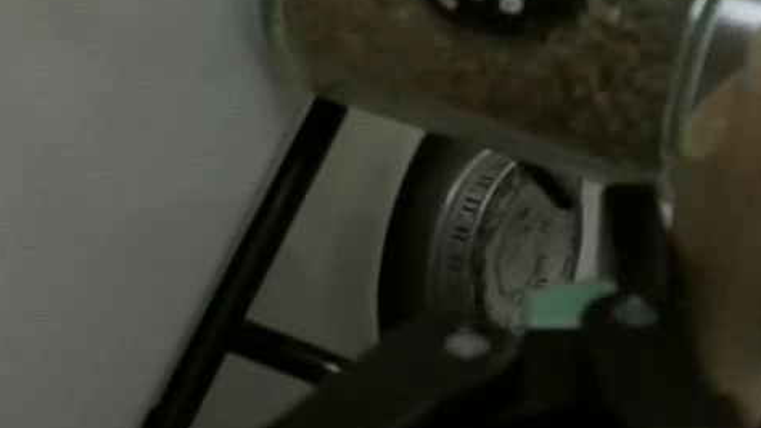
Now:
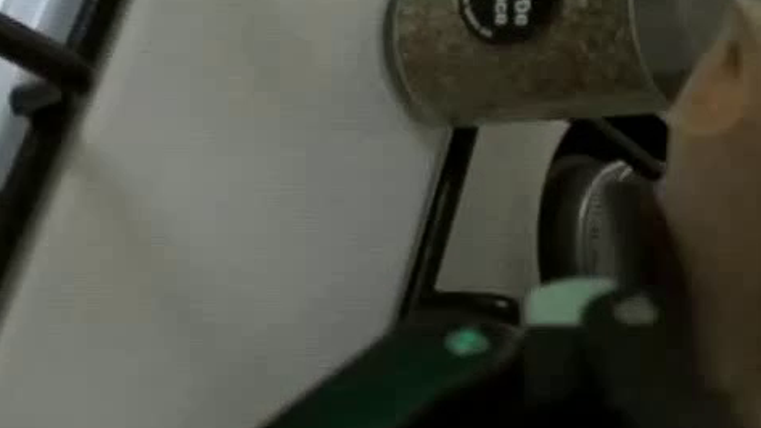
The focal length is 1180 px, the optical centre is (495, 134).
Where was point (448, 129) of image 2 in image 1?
[308, 96]
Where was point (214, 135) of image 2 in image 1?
out of view
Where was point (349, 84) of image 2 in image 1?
[182, 12]
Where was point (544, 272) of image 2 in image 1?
[382, 269]
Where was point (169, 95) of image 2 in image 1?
out of view
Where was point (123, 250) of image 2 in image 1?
out of view
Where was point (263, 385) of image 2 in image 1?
out of view
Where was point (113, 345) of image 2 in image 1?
out of view
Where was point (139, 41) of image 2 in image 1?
out of view
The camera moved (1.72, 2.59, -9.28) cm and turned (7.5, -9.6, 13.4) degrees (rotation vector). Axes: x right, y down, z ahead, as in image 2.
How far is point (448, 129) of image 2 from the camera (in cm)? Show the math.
Same point in image 1: (308, 96)
Lens distortion: small
With the camera's turn undone = (308, 96) rotated by (-7.5, 9.6, -13.4) degrees = (520, 271)
Disparity in y = 271 - 129 = 142 px
Pixels from centre = 271 - 134 = 137 px
Depth = (focal length * move down - pixels from centre * move ahead) / disparity = (1180 * 2.59 - 137 * (-9.28)) / 142 = (3056.2 - (-1271.36)) / 142 = 4327.56 / 142 = 30.5 cm
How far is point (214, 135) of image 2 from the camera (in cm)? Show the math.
Same point in image 1: out of view, so can't triangulate
Depth by eye ~ 25.8 cm
